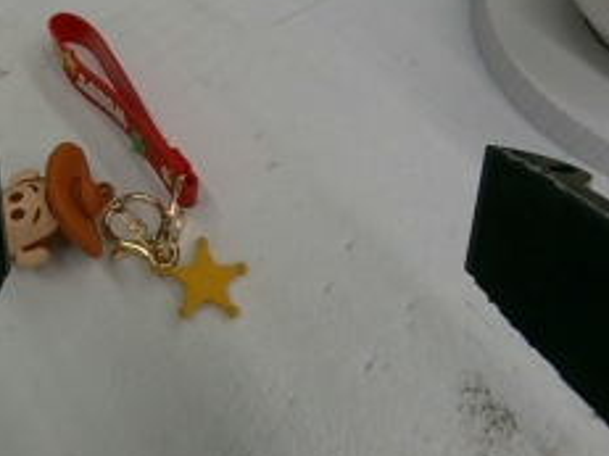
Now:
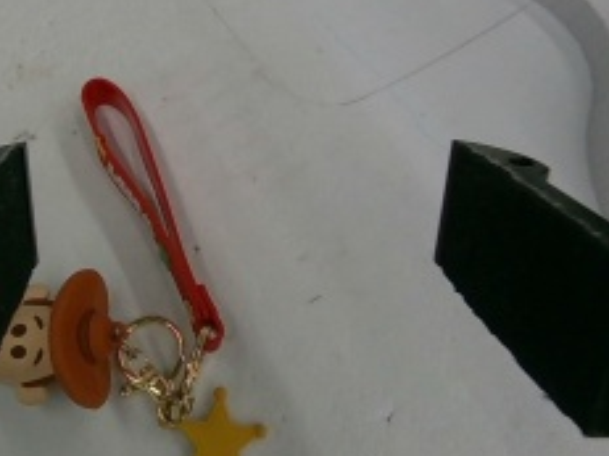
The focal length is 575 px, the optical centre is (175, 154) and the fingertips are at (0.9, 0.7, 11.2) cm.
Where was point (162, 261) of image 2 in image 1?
[134, 150]
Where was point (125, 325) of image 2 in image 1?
[111, 187]
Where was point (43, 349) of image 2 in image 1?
[40, 207]
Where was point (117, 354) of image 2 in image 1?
[105, 223]
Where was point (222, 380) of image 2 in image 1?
[202, 232]
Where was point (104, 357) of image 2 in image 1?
[95, 216]
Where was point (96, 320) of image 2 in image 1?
[84, 182]
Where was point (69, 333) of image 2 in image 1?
[63, 188]
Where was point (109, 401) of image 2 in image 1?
[103, 261]
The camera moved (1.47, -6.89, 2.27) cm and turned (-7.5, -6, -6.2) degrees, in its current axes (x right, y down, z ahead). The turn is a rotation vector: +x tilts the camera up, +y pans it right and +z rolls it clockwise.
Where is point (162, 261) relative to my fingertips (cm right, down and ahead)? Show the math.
Match in image 1: (134, 150)
Lens distortion: small
With the camera's turn undone = (134, 150) rotated by (7.5, 6, 6.2) degrees = (199, 73)
Shift in y = 73 - 261 = -188 px
Pixels from centre = 73 - 154 = -81 px
Depth = (focal length * move down - pixels from centre * move ahead) / shift = (575 * (-6.89) - (-81) * 2.27) / (-188) = (-3961.75 - (-183.87)) / (-188) = -3777.88 / (-188) = 20.1 cm
Right of the camera = (x - centre x) * depth / focal length = (162 - 175) * 20.1 / 575 = -0.5 cm
Down from the camera = (y - centre y) * depth / focal length = (261 - 154) * 20.1 / 575 = 3.7 cm
From the fingertips = (right, down, depth) - fingertips = (-0.5, 3.7, 20.1) - (0.9, 0.7, 11.2) = (-1.4, 3.0, 8.9) cm
Between the fingers? no
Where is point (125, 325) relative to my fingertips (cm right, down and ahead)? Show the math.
Match in image 1: (111, 187)
Lens distortion: small
With the camera's turn undone = (111, 187) rotated by (7.5, 6, 6.2) degrees = (172, 108)
Shift in y = 108 - 325 = -217 px
Pixels from centre = 108 - 154 = -46 px
Depth = (focal length * move down - pixels from centre * move ahead) / shift = (575 * (-6.89) - (-46) * 2.27) / (-217) = (-3961.75 - (-104.42)) / (-217) = -3857.33 / (-217) = 17.8 cm
Right of the camera = (x - centre x) * depth / focal length = (125 - 175) * 17.8 / 575 = -1.5 cm
Down from the camera = (y - centre y) * depth / focal length = (325 - 154) * 17.8 / 575 = 5.3 cm
From the fingertips = (right, down, depth) - fingertips = (-1.5, 5.3, 17.8) - (0.9, 0.7, 11.2) = (-2.4, 4.6, 6.6) cm
Between the fingers? no
